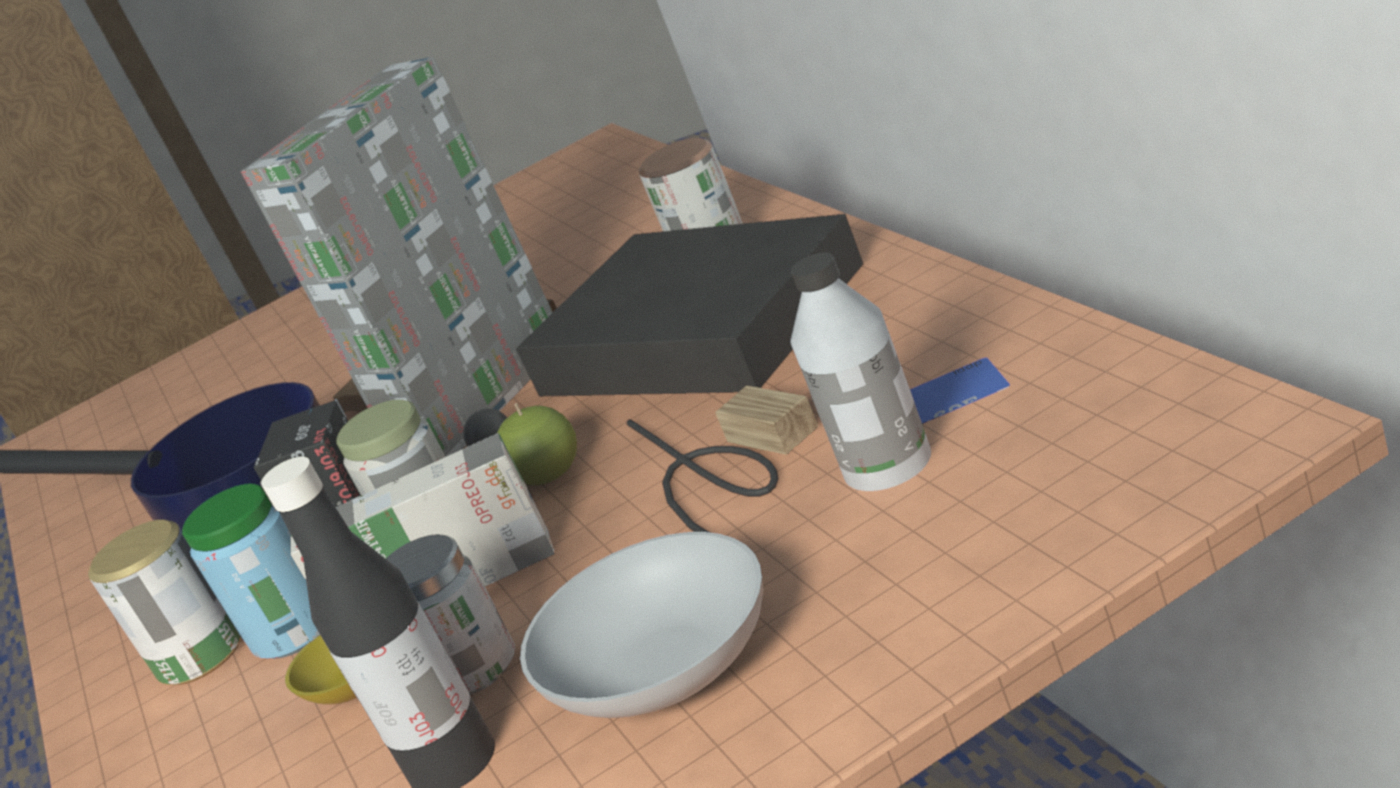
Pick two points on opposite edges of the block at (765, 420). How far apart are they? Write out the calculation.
Real size ≈ 4.5 cm
Endpoints: (760, 448), (772, 390)
Apparent size = √((772 - 760)² + (448 - 390)²) = 59 px
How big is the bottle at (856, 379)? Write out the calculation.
Real size ≈ 17.2 cm
Endpoints: (808, 256), (897, 484)
Apparent size = √((897 - 808)² + (484 - 256)²) = 245 px
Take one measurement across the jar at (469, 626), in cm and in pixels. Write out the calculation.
Real size ≈ 10.8 cm
Endpoints: (416, 539), (499, 676)
Apparent size = √((499 - 416)² + (676 - 539)²) = 160 px
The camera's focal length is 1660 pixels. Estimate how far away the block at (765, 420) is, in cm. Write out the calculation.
Depth = focal length × real size / apparent size = 1660 × 4.5 / 59 = 126.6 cm
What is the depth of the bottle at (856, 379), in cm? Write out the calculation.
Depth = focal length × real size / apparent size = 1660 × 17.2 / 245 = 116.5 cm
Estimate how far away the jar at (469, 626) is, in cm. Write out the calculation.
Depth = focal length × real size / apparent size = 1660 × 10.8 / 160 = 112.0 cm
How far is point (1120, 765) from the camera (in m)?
2.01
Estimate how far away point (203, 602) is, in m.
1.27
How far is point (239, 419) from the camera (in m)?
1.50
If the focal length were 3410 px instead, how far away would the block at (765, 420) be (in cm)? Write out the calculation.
Depth = focal length × real size / apparent size = 3410 × 4.5 / 59 = 260.1 cm
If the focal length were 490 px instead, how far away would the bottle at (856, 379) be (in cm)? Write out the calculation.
Depth = focal length × real size / apparent size = 490 × 17.2 / 245 = 34.4 cm
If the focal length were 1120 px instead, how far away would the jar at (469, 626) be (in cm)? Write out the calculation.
Depth = focal length × real size / apparent size = 1120 × 10.8 / 160 = 75.6 cm
